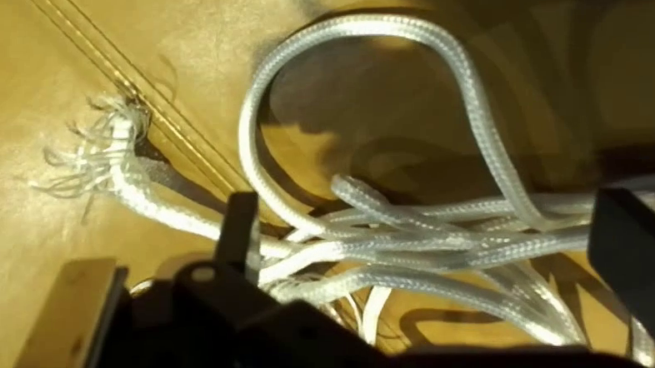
Is point x=562, y=82 farther from the camera than point x=435, y=321, or is it the other way around?
Answer:
Comparing point x=435, y=321 and point x=562, y=82, the more distant object is point x=435, y=321.
Of point x=460, y=323 and point x=530, y=208, which lies nearer to the camera?
Answer:
The nearer to the camera, of point x=460, y=323 and point x=530, y=208, is point x=530, y=208.
How far away does point x=172, y=126 sit from the point where this was shot?
Answer:
Point x=172, y=126 is at a depth of 23.9 centimetres.
